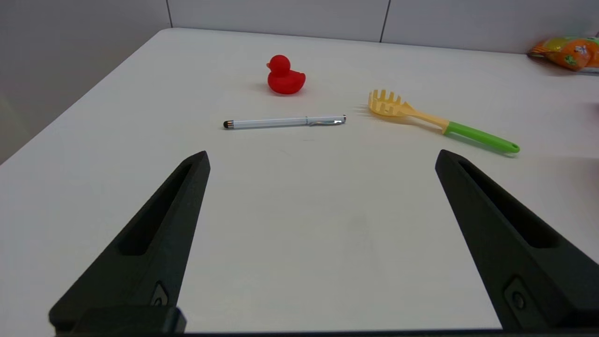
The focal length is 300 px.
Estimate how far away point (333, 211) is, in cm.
25.1
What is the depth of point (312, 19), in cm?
56.4
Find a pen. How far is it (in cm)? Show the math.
Pixel: (285, 122)
Edge pixels: (223, 125), (345, 120)
Apparent span = √((345 - 223)² + (125 - 120)²) = 122 px
Real span ≈ 14.0 cm
Distance from the camera = focal length · real span / apparent span = 300 · 14.0 / 122 = 34.4 cm
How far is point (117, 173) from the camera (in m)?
0.269
